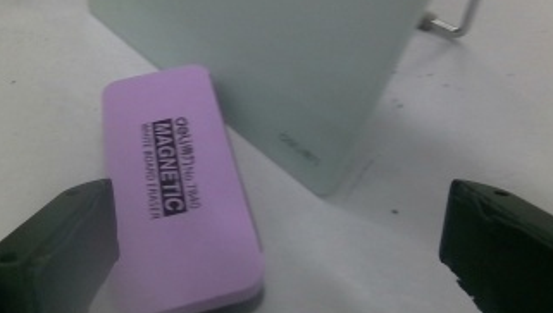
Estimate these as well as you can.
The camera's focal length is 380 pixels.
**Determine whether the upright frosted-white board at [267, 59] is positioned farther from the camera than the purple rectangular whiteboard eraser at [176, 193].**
yes

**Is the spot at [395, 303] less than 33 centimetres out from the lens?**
yes

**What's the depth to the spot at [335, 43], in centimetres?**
Its depth is about 13.8 centimetres.

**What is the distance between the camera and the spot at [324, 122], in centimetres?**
Maybe 15.1 centimetres.

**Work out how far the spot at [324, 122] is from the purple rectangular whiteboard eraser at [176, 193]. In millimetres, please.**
Roughly 64 millimetres.

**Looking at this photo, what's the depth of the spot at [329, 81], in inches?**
It's roughly 5.7 inches from the lens.

